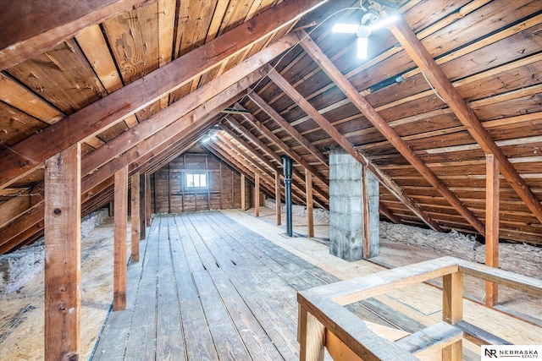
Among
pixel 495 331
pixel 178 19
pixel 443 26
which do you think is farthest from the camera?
pixel 495 331

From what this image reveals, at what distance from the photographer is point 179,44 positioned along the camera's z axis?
111cm

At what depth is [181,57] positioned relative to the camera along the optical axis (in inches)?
47.4

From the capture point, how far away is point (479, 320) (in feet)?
7.43

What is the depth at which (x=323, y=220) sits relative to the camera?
726cm

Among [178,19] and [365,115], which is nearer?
[178,19]

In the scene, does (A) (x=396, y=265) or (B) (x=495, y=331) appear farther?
(A) (x=396, y=265)

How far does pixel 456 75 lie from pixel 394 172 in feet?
6.16

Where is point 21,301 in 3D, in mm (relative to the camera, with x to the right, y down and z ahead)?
(-2830, 1374, 2711)

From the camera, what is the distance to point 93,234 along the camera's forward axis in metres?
6.06

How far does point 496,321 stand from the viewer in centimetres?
225

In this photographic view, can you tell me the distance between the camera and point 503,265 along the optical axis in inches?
139

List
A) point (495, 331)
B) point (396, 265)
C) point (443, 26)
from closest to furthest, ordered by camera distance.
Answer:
point (443, 26), point (495, 331), point (396, 265)

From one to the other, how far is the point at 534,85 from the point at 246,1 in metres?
2.17

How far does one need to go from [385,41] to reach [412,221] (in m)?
3.81

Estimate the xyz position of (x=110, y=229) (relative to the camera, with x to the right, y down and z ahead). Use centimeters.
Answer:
(-449, 138, 669)

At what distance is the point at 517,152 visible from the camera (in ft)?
7.52

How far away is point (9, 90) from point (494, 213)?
3605 mm

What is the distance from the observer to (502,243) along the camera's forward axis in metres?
3.56

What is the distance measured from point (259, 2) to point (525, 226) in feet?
13.5

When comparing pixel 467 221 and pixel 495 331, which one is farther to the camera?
pixel 467 221

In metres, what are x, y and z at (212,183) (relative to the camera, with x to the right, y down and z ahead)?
(-2.59, 0.15, 10.53)

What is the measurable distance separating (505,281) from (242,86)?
9.30 feet
